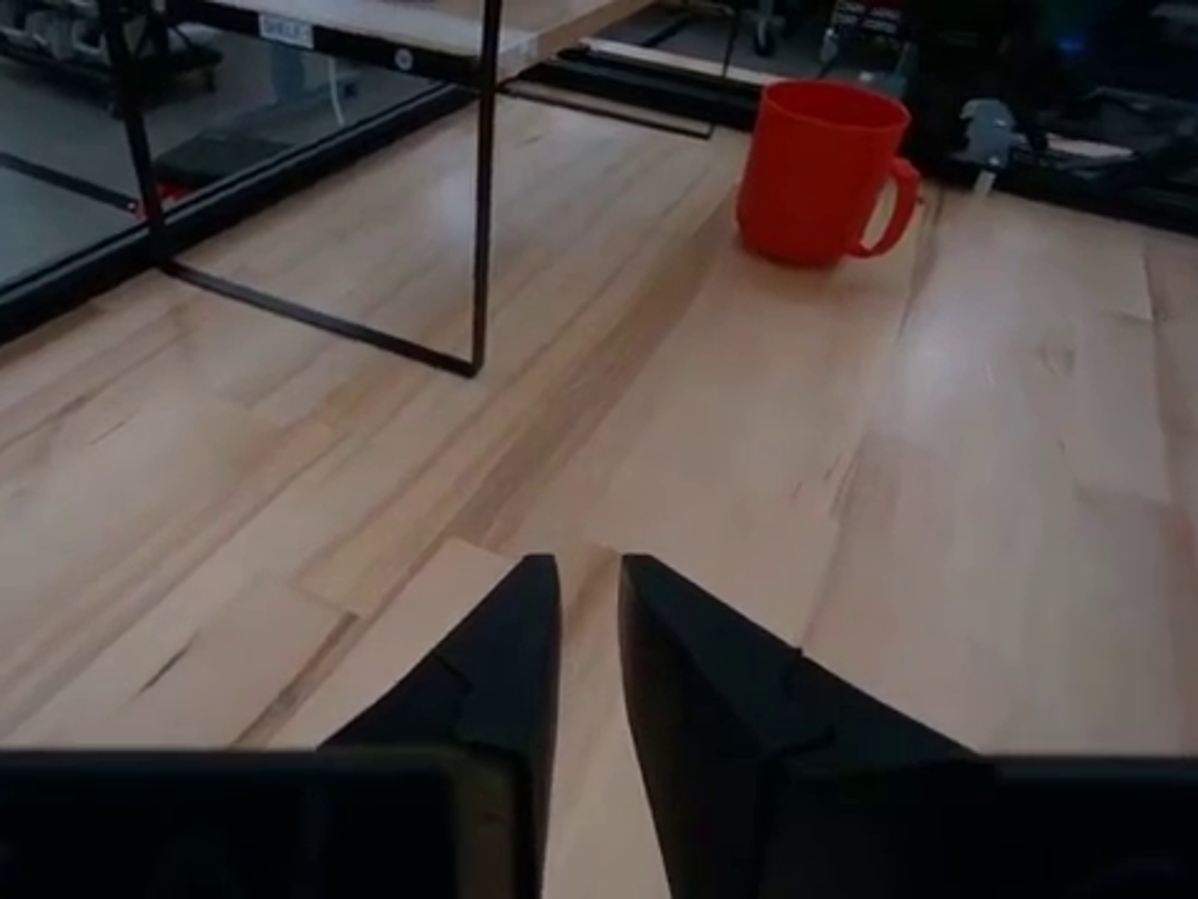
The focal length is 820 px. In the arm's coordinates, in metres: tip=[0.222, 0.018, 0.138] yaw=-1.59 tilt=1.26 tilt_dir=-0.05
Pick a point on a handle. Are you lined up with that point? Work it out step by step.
Handle: at (905, 174)
Going straight down, the gripper lands: below the image
Error right in the image ≈ 0.208 m
Error up in the image ≈ 0.383 m
Image right, in the arm's axes = (cos(yaw), sin(yaw)) = (cos(-1.59), sin(-1.59)) = (-0.019, -1.000)
Image up, in the arm's axes = (-sin(yaw), cos(yaw)) = (1.000, -0.019)
Move = error right · image right + error up · image up = 0.208 · (-0.019, -1.000) + 0.383 · (1.000, -0.019) = (0.379, -0.215) m
Goal = tip + move = (0.222, 0.018) + (0.379, -0.215) = (0.601, -0.197) m
Distance to move = √(0.379² + (-0.215)²) = 0.436 m
Lined up (within 0.02 m)? 0.436 ≥ 0.02, so no
